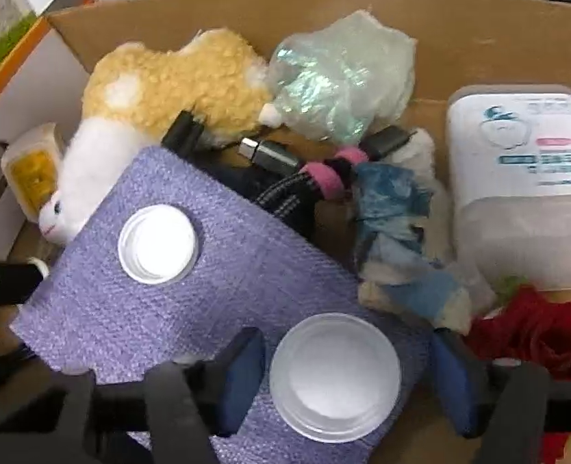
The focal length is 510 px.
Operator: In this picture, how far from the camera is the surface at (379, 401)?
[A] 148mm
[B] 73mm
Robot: [A] 148mm
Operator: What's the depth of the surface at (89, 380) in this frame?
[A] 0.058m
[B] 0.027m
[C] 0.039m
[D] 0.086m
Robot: [D] 0.086m
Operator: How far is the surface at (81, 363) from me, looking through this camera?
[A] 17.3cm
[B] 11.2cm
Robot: [A] 17.3cm
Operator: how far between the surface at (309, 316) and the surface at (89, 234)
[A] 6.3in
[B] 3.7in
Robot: [B] 3.7in
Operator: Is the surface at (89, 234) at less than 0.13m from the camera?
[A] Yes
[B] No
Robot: [B] No
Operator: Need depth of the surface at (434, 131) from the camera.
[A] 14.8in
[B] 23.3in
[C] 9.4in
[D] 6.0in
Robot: [C] 9.4in
